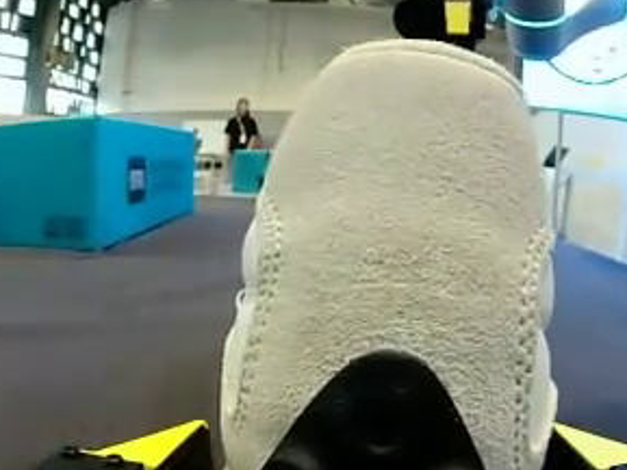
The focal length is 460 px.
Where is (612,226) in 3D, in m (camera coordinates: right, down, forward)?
(2.468, -0.099, 3.231)

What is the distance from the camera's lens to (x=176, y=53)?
6765 mm

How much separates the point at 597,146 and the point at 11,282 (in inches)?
159.84

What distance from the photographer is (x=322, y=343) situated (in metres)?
0.063

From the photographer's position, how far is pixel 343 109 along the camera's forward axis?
2.67 inches

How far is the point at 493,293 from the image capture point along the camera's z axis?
0.198 feet

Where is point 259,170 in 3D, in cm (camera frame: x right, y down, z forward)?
(-19.7, -23.3, 163.2)

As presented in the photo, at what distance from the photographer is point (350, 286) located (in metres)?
0.062

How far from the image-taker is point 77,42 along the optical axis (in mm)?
6257

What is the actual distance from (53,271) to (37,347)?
0.173 metres

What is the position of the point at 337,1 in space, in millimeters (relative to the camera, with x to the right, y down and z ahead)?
(276, -3807, 6777)

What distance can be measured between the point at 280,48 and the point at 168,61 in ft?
6.001

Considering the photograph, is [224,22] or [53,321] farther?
[224,22]

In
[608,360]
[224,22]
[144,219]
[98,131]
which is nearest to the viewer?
[608,360]

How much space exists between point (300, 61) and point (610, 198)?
16.684 feet

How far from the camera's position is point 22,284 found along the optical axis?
1.061 ft

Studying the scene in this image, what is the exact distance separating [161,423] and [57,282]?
23.2cm

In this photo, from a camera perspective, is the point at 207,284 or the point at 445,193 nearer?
the point at 445,193

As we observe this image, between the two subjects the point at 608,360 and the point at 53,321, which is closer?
the point at 608,360

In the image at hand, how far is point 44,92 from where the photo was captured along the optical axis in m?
5.875

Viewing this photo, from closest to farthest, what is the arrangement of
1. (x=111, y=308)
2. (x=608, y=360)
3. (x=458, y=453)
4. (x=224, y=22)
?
1. (x=458, y=453)
2. (x=608, y=360)
3. (x=111, y=308)
4. (x=224, y=22)

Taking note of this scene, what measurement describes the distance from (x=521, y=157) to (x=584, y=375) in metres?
0.199

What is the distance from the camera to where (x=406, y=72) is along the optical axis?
0.067 m
